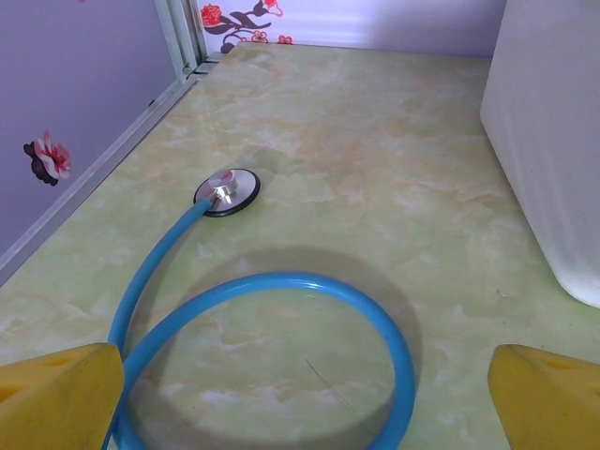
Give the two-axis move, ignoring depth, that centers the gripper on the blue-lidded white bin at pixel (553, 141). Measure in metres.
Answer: 0.13 m right and 0.02 m up
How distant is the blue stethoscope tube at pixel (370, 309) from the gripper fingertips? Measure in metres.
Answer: about 0.09 m
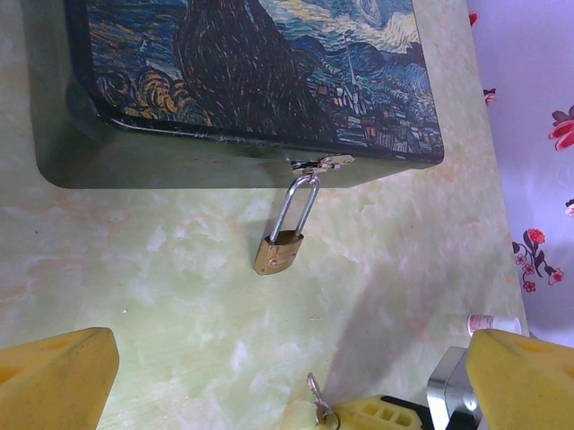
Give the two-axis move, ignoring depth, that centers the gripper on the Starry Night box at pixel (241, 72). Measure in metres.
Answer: 0.02 m left and 0.05 m up
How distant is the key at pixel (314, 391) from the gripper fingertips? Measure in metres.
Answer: about 0.18 m
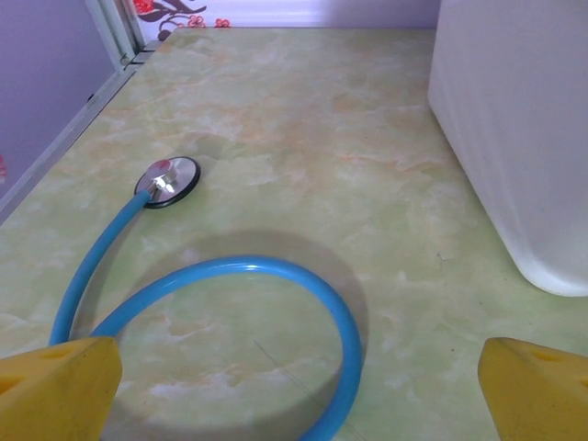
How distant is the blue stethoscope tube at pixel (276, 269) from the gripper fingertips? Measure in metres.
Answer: about 0.09 m
